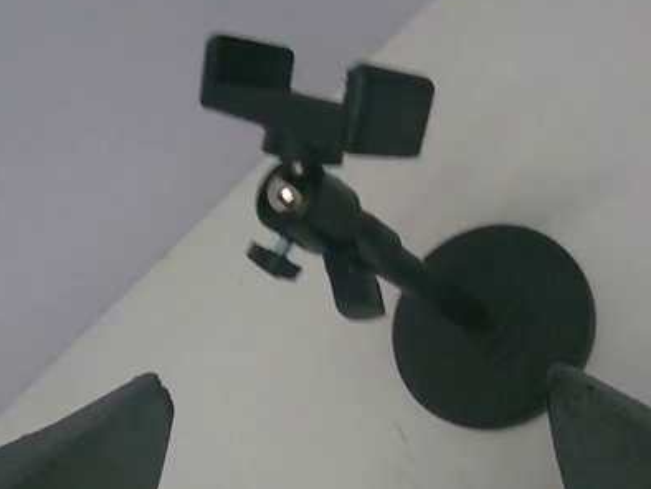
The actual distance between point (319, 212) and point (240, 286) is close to 11 inches.
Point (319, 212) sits 8 inches from the camera.
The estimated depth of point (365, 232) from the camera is 9 inches.
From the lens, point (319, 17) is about 18 inches away.
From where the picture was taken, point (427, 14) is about 18 inches away.
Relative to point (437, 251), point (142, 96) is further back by 3 inches.
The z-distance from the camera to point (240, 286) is 19 inches.
